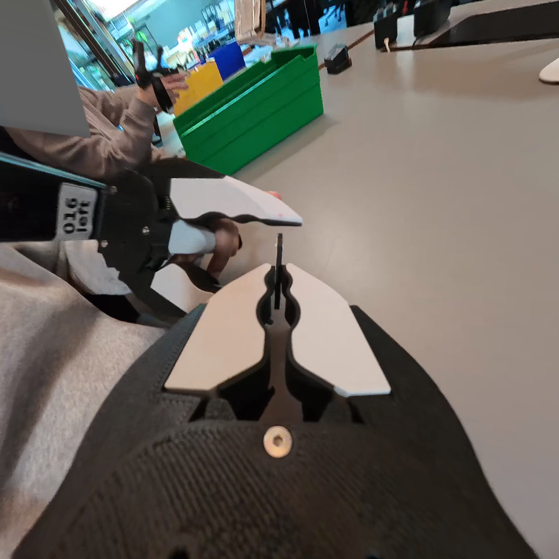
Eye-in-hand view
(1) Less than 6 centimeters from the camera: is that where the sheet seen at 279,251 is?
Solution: no
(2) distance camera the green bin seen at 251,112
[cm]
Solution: It's about 41.5 centimeters away.
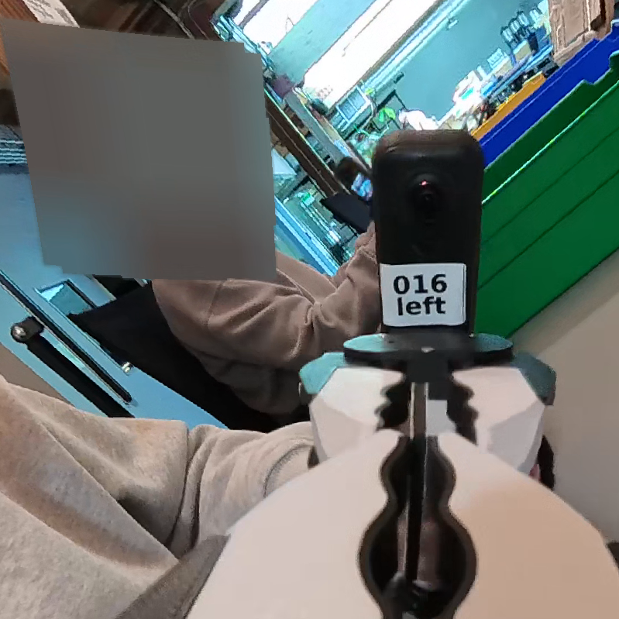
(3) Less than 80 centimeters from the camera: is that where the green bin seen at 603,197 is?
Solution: yes
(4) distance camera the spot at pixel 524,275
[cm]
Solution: It's about 51.6 centimeters away.
